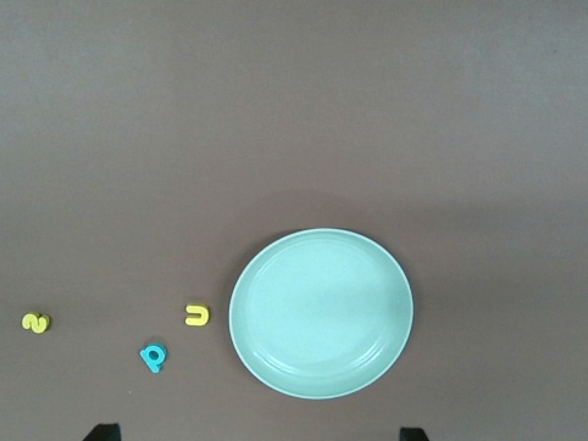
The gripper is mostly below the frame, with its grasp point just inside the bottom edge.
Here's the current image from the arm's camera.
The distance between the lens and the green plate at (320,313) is 20.8 inches.
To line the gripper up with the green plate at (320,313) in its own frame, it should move 1.6 inches to the right and 1.4 inches down.
